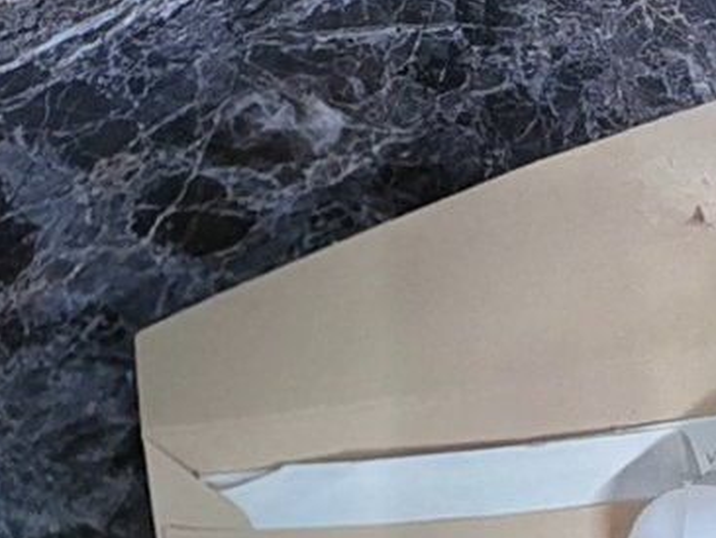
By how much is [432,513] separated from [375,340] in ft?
0.095

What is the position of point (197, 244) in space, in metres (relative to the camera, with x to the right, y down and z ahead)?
(-0.026, -0.004, 0.108)

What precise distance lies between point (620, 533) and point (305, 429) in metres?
0.059

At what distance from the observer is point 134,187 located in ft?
0.357

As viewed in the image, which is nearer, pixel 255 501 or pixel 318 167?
pixel 255 501

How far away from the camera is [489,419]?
0.106 m

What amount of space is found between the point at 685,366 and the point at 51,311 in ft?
0.369

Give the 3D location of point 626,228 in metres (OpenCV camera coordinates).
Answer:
(0.052, -0.008, 0.123)

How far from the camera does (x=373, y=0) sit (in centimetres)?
13.0

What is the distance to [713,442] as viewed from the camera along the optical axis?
0.369ft

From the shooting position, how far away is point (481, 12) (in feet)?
0.445

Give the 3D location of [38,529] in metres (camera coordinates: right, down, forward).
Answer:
(-0.049, 0.040, 0.090)

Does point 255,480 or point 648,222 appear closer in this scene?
point 255,480

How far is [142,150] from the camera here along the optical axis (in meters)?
0.111

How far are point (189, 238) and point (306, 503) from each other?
47 millimetres

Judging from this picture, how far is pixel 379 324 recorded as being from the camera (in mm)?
108

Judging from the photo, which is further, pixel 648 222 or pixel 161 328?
pixel 648 222

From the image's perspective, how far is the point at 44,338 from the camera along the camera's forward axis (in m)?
0.099

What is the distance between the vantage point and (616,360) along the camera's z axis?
113 mm

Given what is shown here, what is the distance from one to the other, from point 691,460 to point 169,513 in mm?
92

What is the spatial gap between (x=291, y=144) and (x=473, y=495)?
67 mm
